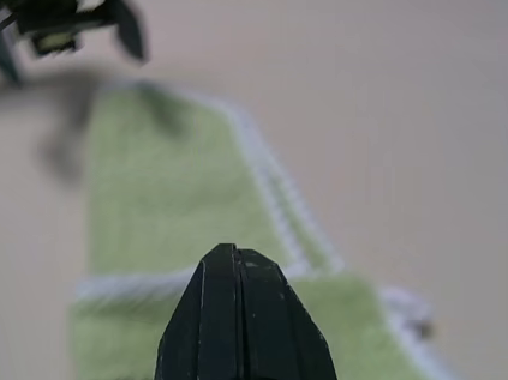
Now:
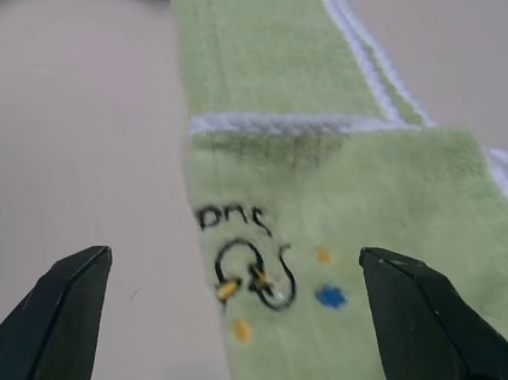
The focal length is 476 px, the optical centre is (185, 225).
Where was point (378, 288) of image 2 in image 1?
on the gripper
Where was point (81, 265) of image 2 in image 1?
on the gripper
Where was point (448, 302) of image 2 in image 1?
on the gripper
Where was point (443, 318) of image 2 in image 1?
on the gripper
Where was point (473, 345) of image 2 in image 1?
on the gripper
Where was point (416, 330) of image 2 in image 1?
on the gripper
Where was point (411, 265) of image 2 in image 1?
on the gripper
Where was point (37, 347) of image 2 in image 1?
on the gripper
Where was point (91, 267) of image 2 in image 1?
on the gripper
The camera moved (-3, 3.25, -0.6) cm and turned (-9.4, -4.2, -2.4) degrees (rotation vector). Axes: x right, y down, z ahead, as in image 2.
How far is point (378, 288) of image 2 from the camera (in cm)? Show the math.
Match in image 1: it moves with the camera, so can't triangulate
Estimated depth ~ 11.4 cm
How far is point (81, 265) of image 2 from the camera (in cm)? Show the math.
Match in image 1: it moves with the camera, so can't triangulate
Estimated depth ~ 10.6 cm
